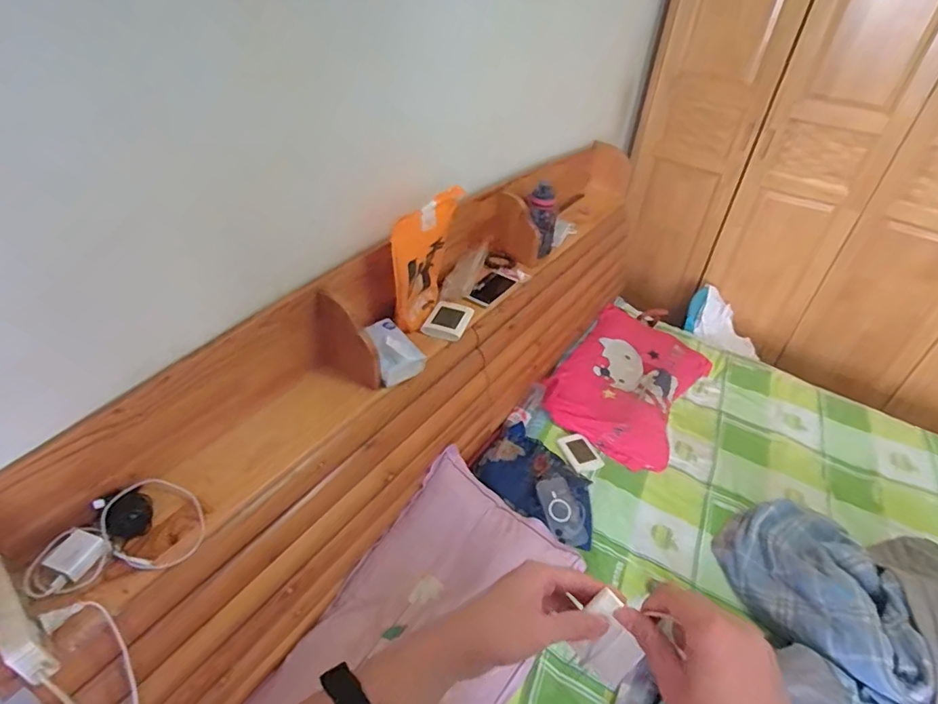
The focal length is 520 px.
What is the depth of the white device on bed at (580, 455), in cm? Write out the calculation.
Endpoints: (566, 435), (594, 472)
True size ≈ 12.9 cm
Size in the image = sqrt((594 - 566)^2 + (472 - 435)^2) = 46 px
Depth = focal length * true size / size in the image = 520 * 12.9 / 46 = 145.8 cm
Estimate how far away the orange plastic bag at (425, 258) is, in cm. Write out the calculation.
Endpoints: (441, 192), (405, 332)
True size ≈ 31.6 cm
Size in the image = sqrt((441 - 405)^2 + (332 - 192)^2) = 145 px
Depth = focal length * true size / size in the image = 520 * 31.6 / 145 = 113.3 cm
